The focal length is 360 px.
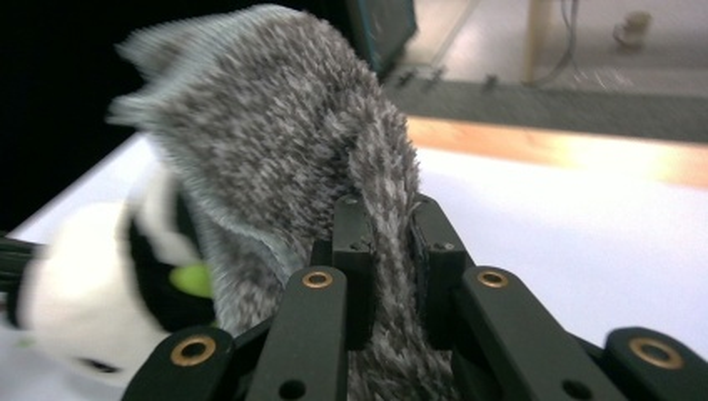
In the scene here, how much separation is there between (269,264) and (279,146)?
0.036 meters

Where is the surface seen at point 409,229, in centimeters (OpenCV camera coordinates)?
(1.4, 0.7, 9.0)

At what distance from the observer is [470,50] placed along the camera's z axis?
174.6 centimetres

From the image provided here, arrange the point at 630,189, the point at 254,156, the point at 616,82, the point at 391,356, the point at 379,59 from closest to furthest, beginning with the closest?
the point at 391,356 < the point at 254,156 < the point at 630,189 < the point at 616,82 < the point at 379,59

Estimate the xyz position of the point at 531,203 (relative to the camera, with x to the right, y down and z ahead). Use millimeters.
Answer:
(143, 2, 290)

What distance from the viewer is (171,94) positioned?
0.312ft

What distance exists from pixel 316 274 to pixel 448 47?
1977 mm

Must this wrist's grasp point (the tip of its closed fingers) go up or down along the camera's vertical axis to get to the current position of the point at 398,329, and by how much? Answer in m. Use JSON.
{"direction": "down", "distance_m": 0.022}

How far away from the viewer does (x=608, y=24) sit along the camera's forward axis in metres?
1.587

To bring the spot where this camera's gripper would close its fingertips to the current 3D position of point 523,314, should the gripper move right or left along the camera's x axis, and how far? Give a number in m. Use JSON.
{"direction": "right", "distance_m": 0.020}

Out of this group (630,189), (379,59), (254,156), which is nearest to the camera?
(254,156)

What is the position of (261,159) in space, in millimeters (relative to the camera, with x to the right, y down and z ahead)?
(-26, -11, 102)

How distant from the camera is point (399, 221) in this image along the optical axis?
90 millimetres

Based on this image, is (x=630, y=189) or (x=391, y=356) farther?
(x=630, y=189)

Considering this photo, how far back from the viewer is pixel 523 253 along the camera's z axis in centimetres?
26.3

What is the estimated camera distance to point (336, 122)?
102mm

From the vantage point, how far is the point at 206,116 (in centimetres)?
9.7

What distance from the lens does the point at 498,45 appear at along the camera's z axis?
171.3 centimetres

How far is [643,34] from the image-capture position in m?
1.486

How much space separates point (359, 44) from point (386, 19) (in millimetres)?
261

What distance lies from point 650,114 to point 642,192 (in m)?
1.238

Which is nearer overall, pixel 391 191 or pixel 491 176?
pixel 391 191

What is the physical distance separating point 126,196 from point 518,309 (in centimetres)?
49.0

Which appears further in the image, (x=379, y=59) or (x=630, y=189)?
(x=379, y=59)

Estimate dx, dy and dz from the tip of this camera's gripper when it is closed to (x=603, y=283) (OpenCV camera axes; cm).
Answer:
(15.4, 4.7, 12.1)

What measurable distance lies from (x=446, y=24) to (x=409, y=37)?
0.951 feet

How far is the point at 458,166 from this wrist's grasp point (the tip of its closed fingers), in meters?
0.246
